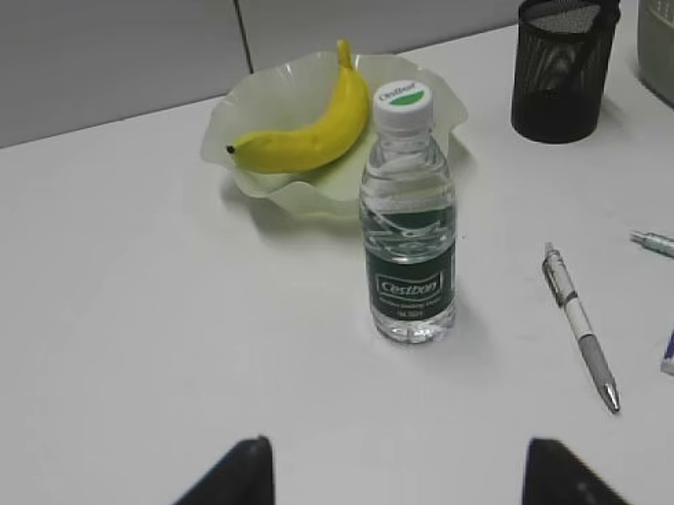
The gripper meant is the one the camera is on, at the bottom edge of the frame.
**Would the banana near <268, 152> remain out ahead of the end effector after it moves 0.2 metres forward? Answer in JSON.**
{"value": true}

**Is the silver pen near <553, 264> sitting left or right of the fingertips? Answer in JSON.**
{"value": "right"}

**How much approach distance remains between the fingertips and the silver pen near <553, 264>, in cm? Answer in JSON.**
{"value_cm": 37.2}

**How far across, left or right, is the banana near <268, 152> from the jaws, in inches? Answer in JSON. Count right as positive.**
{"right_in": -3.6}

